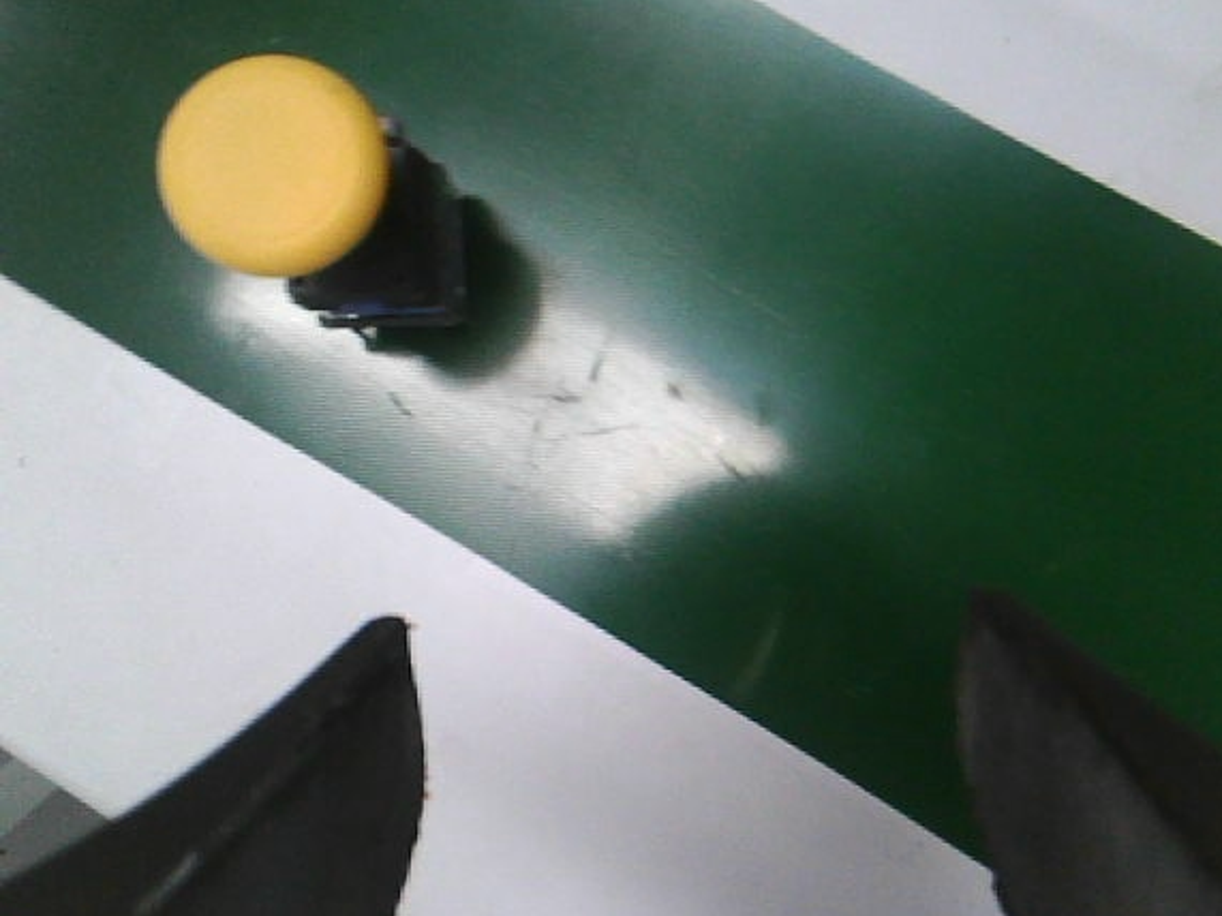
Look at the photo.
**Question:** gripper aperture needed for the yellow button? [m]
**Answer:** My estimate is 0.036 m.

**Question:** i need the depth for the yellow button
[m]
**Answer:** Maybe 0.173 m.

